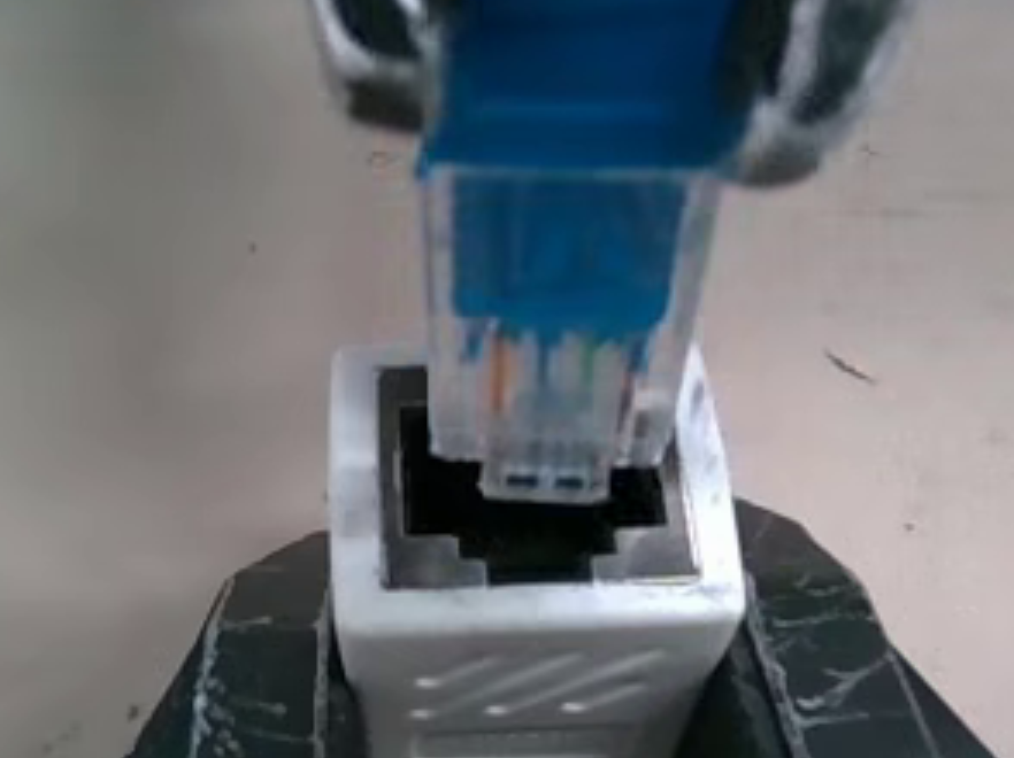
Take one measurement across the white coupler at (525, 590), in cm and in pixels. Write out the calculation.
Physical span ~ 2.2 cm
Endpoints: (329, 590), (743, 590)
Span in pixels = 743 - 329 = 414 px
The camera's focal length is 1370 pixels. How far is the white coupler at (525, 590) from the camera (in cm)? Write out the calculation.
Distance from the camera = focal length * physical span / span in pixels = 1370 * 2.2 / 414 = 7.3 cm
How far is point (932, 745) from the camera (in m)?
0.065
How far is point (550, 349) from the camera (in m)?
0.063
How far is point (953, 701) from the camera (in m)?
0.093
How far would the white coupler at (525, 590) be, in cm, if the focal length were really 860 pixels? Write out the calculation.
Distance from the camera = focal length * physical span / span in pixels = 860 * 2.2 / 414 = 4.6 cm
